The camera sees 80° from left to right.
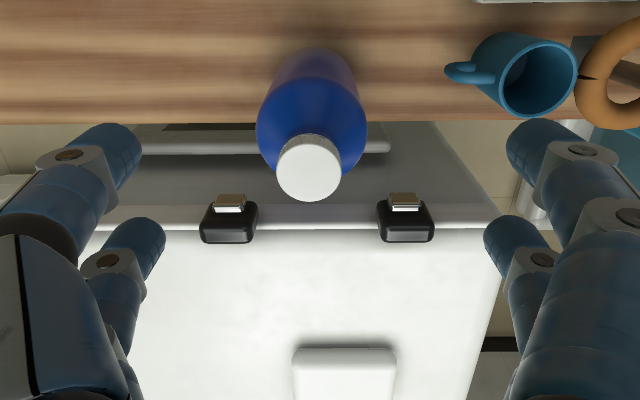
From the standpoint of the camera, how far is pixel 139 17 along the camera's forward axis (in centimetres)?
39.9

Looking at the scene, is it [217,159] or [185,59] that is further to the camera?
[217,159]

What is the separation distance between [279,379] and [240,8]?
51.1cm

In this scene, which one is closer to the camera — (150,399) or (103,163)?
(103,163)

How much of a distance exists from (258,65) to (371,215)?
0.215 m

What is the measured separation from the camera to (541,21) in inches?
15.71

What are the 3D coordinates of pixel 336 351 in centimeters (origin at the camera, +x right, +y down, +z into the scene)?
(2.3, 21.2, 53.7)

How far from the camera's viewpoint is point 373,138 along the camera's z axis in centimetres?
57.7

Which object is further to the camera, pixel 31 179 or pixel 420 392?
pixel 420 392

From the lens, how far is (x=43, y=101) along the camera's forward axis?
444 mm

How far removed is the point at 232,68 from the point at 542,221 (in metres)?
1.205

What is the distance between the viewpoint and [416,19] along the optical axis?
39.9 cm

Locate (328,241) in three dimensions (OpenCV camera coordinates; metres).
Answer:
(0.010, 0.050, 0.462)

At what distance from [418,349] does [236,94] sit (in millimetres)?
427

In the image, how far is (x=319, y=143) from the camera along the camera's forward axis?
0.775 feet

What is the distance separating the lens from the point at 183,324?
0.529 metres

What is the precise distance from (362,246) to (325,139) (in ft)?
0.785

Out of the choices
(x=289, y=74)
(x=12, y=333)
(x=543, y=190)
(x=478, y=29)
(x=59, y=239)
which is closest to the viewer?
(x=12, y=333)

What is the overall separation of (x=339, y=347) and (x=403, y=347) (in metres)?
0.092

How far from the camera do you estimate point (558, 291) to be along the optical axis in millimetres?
62

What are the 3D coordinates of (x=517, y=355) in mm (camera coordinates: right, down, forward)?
(871, 686, 1690)

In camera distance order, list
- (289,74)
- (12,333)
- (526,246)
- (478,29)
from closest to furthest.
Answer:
(12,333)
(526,246)
(289,74)
(478,29)

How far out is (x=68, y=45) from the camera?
413mm
